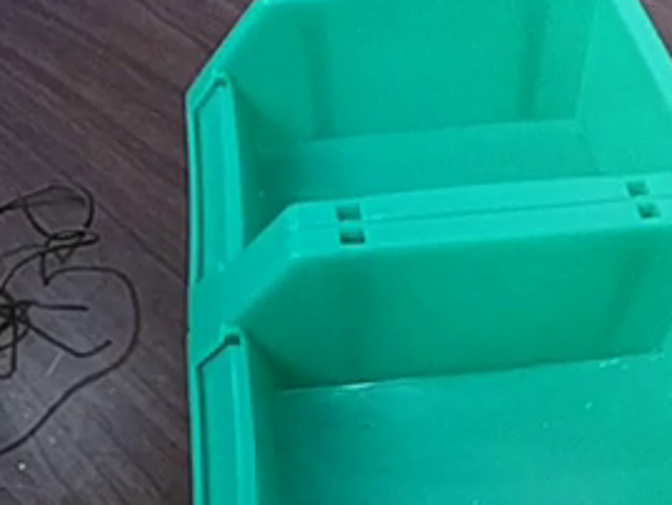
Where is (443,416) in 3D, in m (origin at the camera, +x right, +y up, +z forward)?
(0.038, -0.055, 0.288)

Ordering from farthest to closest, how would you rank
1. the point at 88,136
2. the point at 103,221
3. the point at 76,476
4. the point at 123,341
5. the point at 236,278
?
the point at 88,136
the point at 103,221
the point at 123,341
the point at 76,476
the point at 236,278

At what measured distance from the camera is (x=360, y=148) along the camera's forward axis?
1.197 feet

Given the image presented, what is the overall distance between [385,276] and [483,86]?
139mm

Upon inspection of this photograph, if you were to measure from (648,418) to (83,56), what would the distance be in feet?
1.048

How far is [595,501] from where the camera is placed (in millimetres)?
267

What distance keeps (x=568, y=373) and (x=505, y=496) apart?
52 mm

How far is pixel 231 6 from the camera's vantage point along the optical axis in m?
0.437

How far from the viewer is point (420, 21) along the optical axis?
32.3 cm

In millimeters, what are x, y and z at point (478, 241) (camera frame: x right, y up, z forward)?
(40, 4, 237)

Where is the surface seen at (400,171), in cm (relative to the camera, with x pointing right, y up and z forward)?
(2.7, 3.4, 35.7)

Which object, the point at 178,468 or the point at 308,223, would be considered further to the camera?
the point at 178,468

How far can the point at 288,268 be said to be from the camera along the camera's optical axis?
0.240 m

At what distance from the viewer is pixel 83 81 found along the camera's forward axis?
0.410 metres

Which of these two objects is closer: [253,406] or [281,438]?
[253,406]

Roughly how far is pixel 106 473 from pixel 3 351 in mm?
72

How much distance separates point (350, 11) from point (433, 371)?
0.449 ft

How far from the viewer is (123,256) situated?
0.341 meters

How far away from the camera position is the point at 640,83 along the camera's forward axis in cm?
29.0

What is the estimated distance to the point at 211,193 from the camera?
1.019ft

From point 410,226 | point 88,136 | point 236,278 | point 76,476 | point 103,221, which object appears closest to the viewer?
point 410,226

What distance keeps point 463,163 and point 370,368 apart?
0.366ft

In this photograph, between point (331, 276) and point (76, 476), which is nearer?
point (331, 276)
